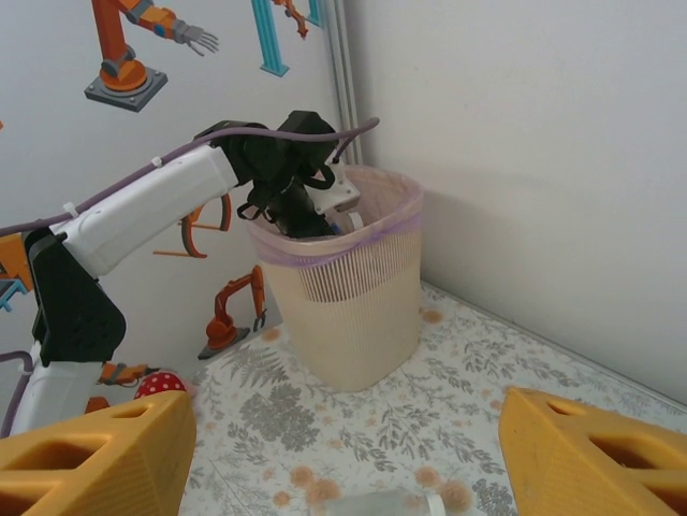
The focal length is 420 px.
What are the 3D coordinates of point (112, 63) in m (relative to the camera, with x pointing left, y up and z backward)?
(0.352, 0.292, -0.634)

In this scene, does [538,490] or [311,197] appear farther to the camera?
[311,197]

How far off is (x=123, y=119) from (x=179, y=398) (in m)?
0.706

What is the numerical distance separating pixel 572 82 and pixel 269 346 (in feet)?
2.221

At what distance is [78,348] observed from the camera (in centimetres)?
40.0

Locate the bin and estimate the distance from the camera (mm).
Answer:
[354, 312], 619 mm

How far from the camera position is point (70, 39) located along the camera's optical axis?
59.4cm

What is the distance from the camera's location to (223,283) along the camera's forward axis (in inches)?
34.57

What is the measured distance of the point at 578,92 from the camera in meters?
0.579

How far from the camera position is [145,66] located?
66.3cm

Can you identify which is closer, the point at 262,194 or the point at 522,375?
the point at 262,194

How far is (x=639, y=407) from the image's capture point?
23.82 inches

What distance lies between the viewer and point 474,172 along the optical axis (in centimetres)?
77.4

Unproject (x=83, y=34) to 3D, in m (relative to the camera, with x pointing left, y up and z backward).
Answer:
(0.375, 0.318, -0.601)

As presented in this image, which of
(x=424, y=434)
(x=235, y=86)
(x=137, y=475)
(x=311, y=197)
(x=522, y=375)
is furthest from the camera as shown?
(x=235, y=86)

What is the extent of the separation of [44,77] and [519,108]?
698 millimetres

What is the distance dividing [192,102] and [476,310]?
655mm

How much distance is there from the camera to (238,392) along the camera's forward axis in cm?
74.6
